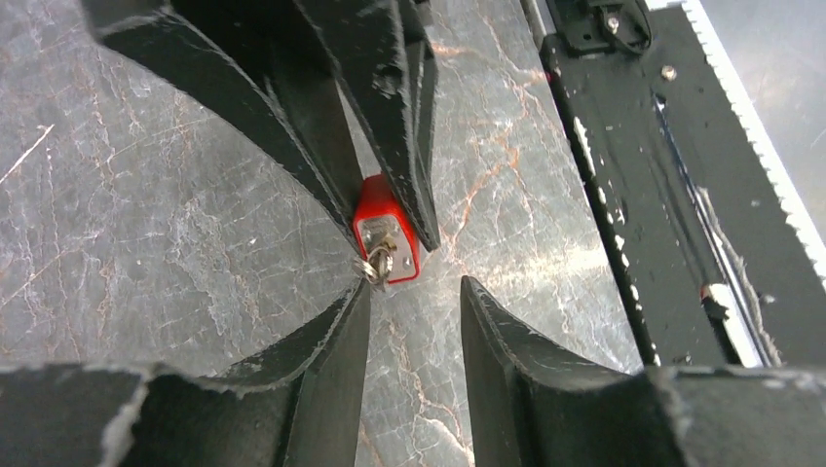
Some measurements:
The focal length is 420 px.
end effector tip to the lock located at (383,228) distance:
2.4 cm
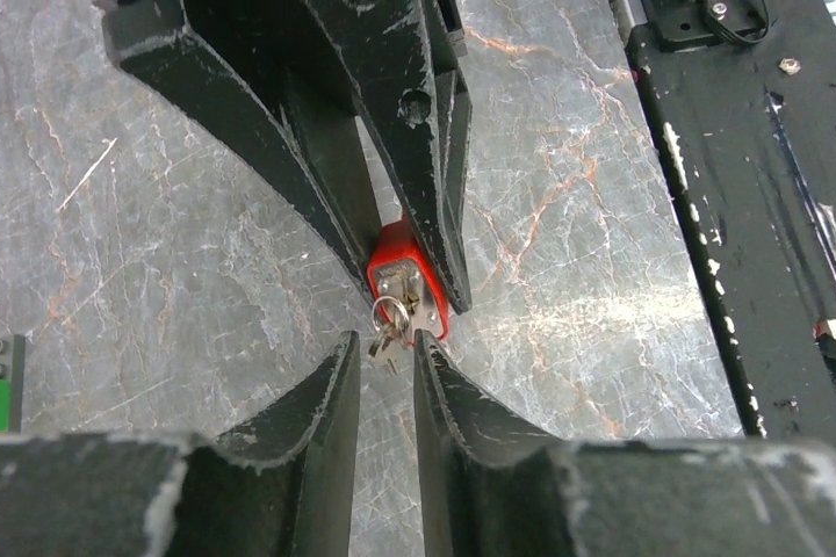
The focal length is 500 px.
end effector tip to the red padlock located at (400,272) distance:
2.2 cm
